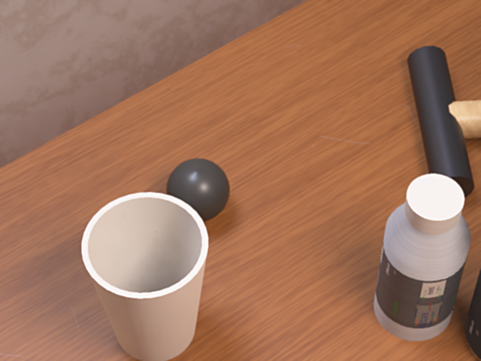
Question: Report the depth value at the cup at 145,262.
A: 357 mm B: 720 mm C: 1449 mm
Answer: B

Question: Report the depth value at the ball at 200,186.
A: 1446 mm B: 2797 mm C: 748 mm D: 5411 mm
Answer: C

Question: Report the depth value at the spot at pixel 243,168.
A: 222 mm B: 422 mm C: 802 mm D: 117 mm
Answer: C

